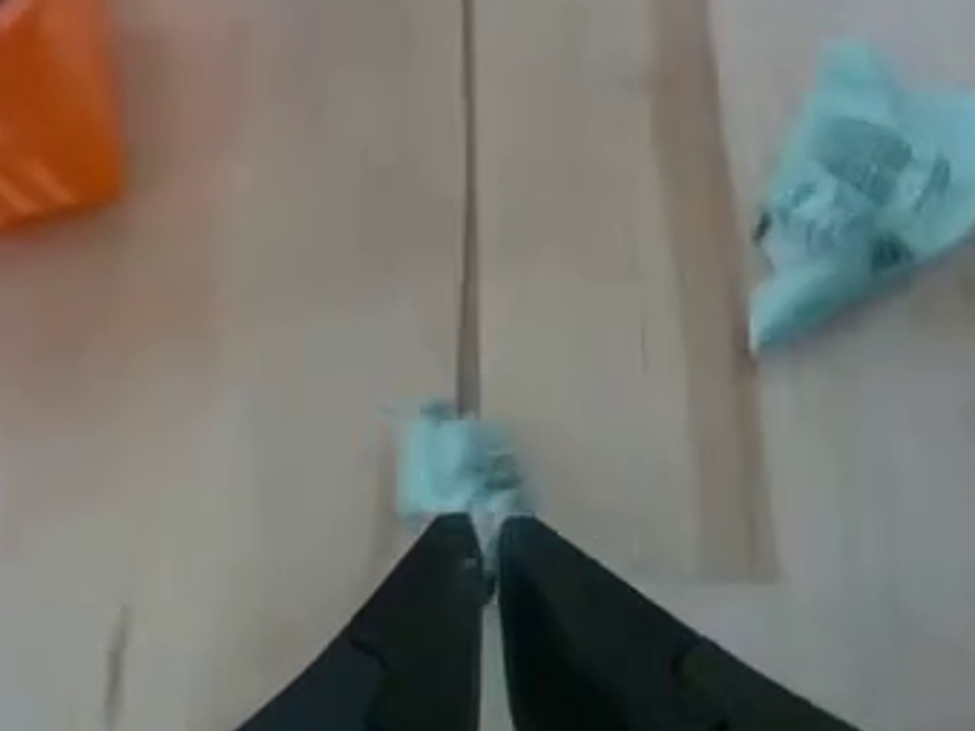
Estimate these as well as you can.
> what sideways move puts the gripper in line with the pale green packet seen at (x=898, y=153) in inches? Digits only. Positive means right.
2.7
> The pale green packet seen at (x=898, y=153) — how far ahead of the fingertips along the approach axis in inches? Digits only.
2.2
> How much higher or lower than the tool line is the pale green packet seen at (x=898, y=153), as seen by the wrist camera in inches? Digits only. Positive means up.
1.6
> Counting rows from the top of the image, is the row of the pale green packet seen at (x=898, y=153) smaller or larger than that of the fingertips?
smaller
